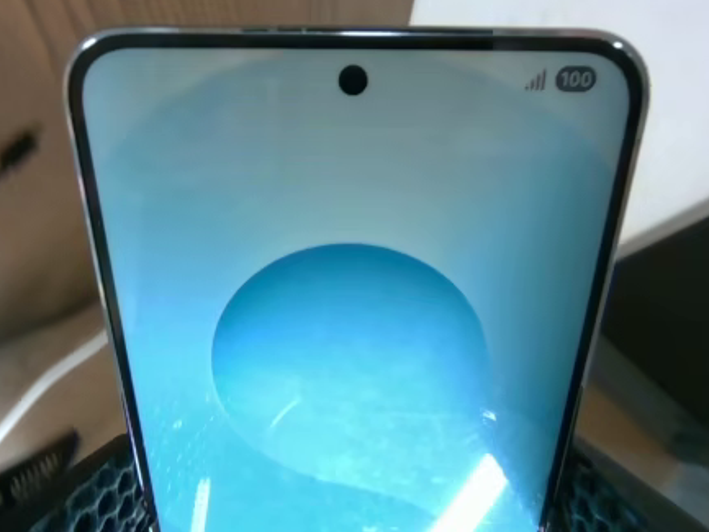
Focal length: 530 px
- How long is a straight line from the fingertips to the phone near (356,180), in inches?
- ~2.1 in
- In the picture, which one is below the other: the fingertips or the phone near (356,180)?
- the fingertips
